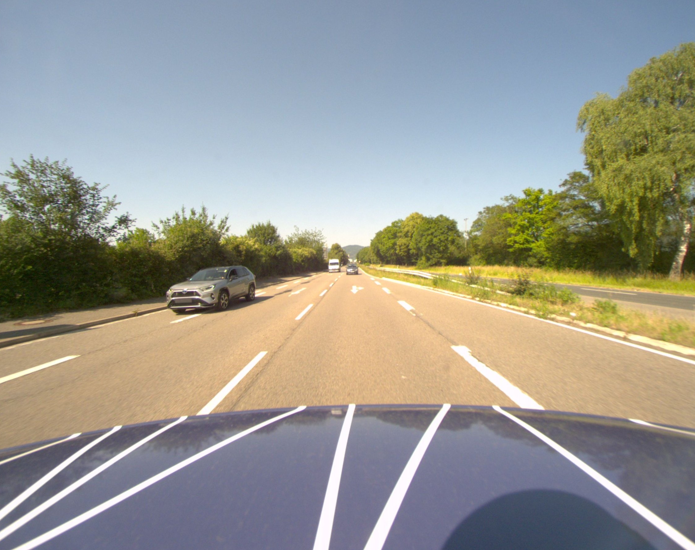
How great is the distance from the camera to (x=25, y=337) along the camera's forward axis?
761 cm

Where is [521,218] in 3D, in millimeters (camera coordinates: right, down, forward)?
(25674, -8317, 40521)

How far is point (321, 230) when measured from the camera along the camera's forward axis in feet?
208

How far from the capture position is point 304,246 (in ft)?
183

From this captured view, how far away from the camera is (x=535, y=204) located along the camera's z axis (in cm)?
4039

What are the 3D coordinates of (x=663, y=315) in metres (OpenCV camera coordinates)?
(9.84, 1.26, 8.58)

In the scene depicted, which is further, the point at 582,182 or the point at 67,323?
the point at 582,182

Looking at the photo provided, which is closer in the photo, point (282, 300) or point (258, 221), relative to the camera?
point (282, 300)

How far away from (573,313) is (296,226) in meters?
57.0

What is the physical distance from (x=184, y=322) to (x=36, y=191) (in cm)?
786

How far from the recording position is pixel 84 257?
11257 millimetres

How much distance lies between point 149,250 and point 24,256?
16.1 ft

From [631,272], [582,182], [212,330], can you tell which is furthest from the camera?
[582,182]

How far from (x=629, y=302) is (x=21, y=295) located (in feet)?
75.6

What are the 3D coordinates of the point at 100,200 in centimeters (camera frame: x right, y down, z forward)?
(-996, -304, 1144)

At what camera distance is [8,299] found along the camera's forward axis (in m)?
9.25

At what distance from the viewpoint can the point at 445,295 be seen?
13.2 meters

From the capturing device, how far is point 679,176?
48.0 ft

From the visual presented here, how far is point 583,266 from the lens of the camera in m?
32.5

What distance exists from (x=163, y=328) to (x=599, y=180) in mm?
24233

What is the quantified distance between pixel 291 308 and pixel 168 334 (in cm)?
438

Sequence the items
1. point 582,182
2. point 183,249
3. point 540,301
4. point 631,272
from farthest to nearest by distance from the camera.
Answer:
point 582,182
point 631,272
point 183,249
point 540,301

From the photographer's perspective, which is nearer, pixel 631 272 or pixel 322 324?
pixel 322 324
